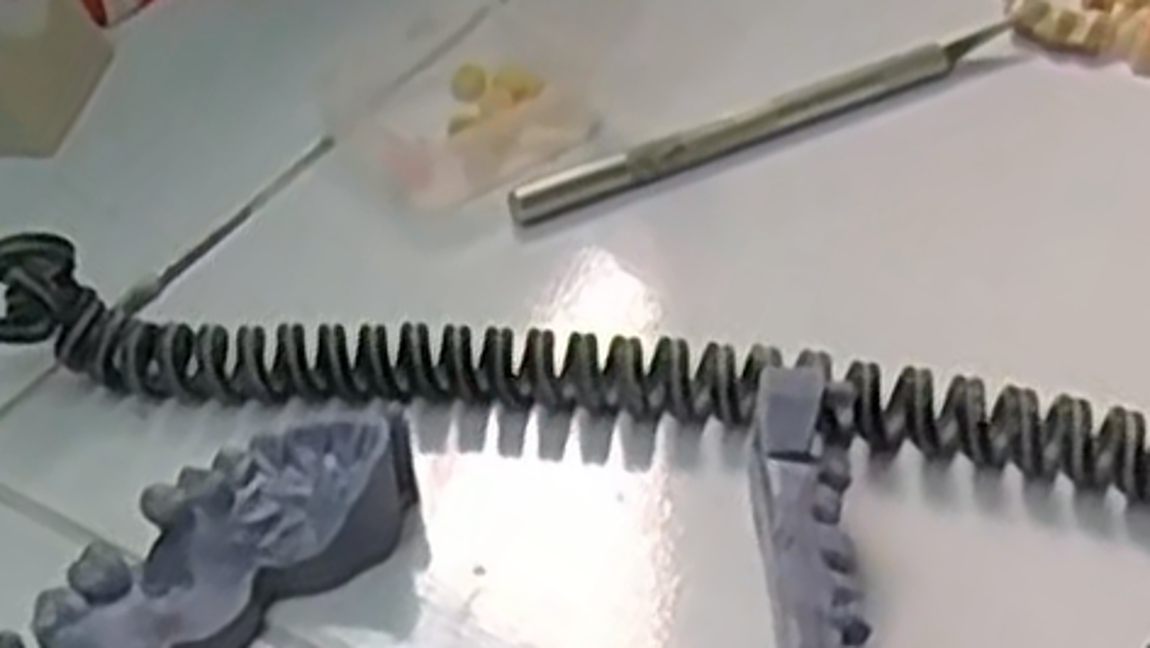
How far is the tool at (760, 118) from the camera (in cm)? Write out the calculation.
Edge pixels: (508, 209), (1008, 31)
Physical span across the view ≈ 12.6 cm
Span in the image = √((1008 − 508)² + (209 − 31)²) = 531 px
Focal length ≈ 1730 px
Depth = focal length × physical span ÷ span in the image = 1730 × 12.6 ÷ 531 = 41.1 cm
